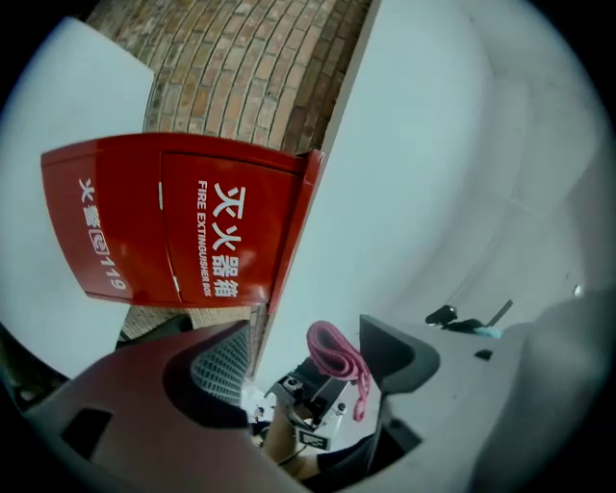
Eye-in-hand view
- Depth to the surface at <253, 369>, please.
A) 72.4 in
B) 148.7 in
- A
- what's the real distance the surface at <239, 227> to the surface at <419, 253>
A) 41.0 in
B) 27.8 in
C) 60.3 in
- C
- Distance of the surface at <229, 226> from the lens?
A) 8.0 in
B) 5.1 in
- A
